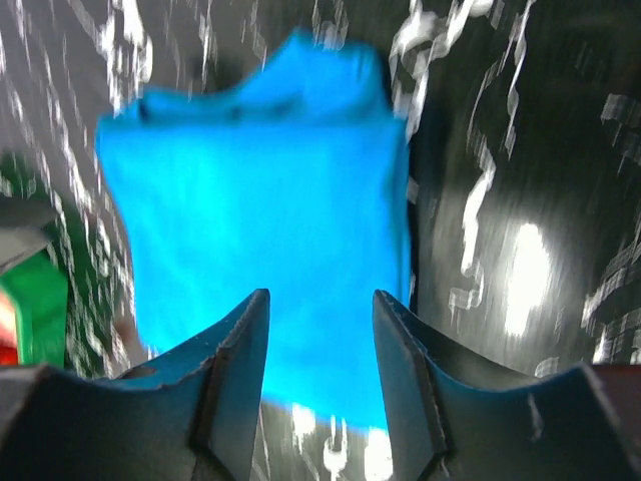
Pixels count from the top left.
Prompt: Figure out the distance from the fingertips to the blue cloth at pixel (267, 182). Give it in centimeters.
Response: 8.1

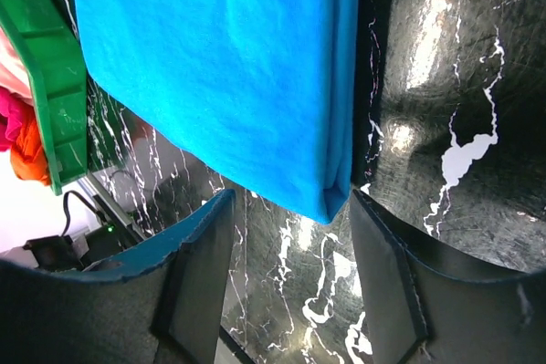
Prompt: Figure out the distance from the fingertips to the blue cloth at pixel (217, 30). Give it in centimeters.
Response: 8.2

